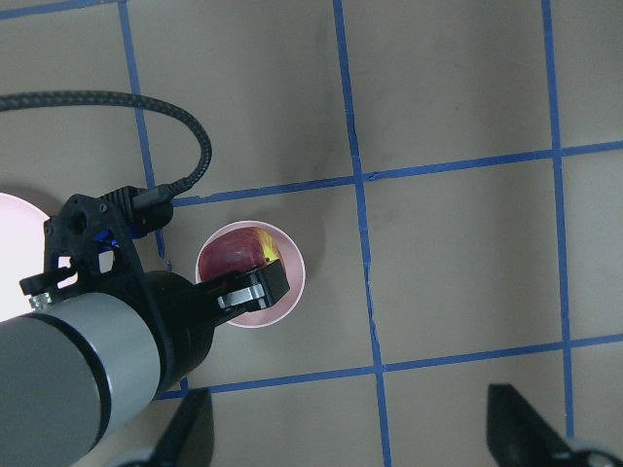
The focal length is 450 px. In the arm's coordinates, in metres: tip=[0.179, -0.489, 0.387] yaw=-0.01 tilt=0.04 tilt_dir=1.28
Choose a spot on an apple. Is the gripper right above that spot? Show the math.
Apple: pixel (245, 248)
Going straight down, the gripper lands at: (322, 263)
Error right in the image ≈ -0.081 m
Error up in the image ≈ 0.026 m
Image right, in the arm's axes = (cos(yaw), sin(yaw)) = (cos(-0.01), sin(-0.01)) = (1.000, -0.010)
Image up, in the arm's axes = (-sin(yaw), cos(yaw)) = (0.010, 1.000)
Move = error right × image right + error up × image up = -0.081 × (1.000, -0.010) + 0.026 × (0.010, 1.000) = (-0.081, 0.027) m
Goal = tip + move = (0.179, -0.489) + (-0.081, 0.027) = (0.098, -0.462) m
Distance to move = √((-0.081)² + 0.027²) = 0.085 m
Lined up (within 0.02 m)? 0.085 ≥ 0.02, so no
